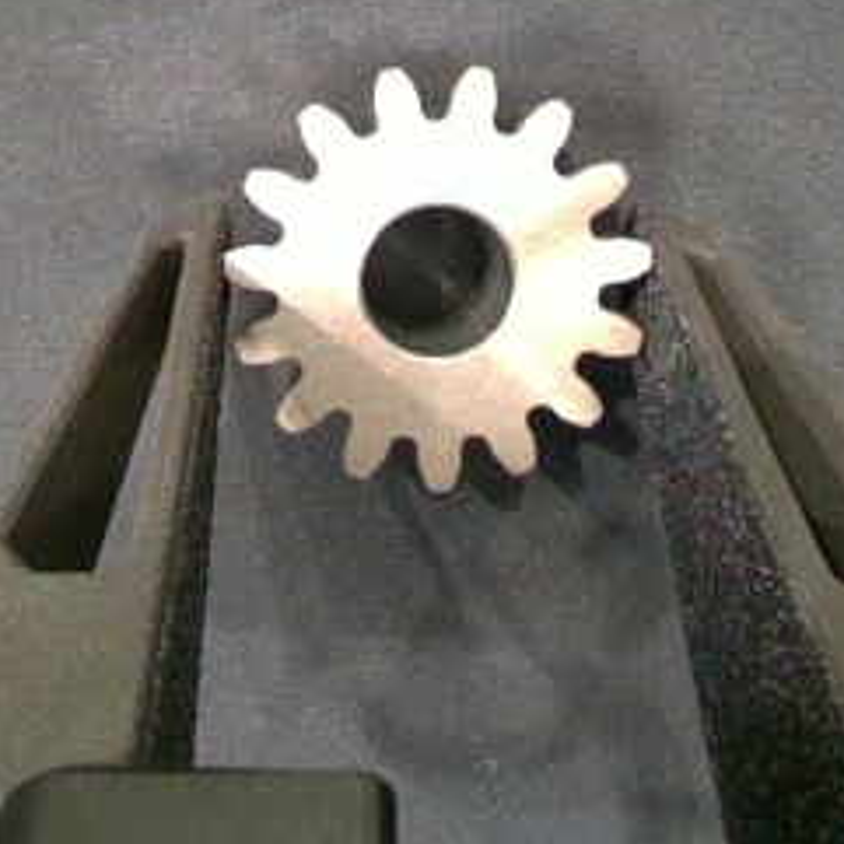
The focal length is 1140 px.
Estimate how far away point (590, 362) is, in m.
0.14
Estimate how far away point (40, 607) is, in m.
0.07
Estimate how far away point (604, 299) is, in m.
0.12
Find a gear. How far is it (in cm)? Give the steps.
Position in the image: (436, 365)
Endpoints: (251, 288), (646, 273)
Size in pixels = √((646 - 251)² + (288 - 273)²) = 395 px
Actual size ≈ 3.9 cm
Distance from the camera = focal length × actual size / size in pixels = 1140 × 3.9 / 395 = 11.3 cm
